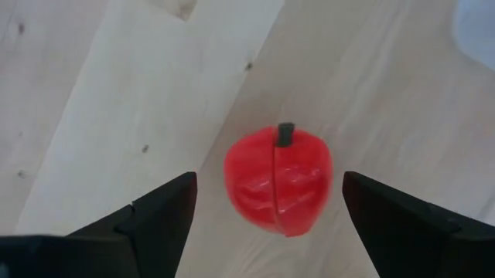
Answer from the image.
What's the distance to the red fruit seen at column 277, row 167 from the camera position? 116 millimetres, roughly.
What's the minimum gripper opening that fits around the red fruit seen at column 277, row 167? I'd estimate 55 millimetres.
